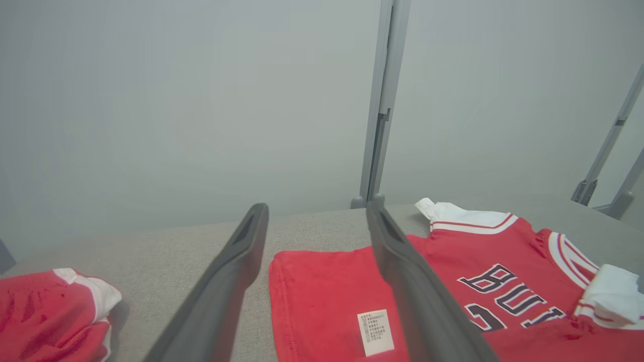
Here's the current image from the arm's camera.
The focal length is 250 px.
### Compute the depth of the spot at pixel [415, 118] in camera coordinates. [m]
0.716 metres

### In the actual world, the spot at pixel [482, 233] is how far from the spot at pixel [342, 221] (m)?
0.207 metres

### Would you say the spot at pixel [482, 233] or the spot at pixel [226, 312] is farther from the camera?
the spot at pixel [482, 233]

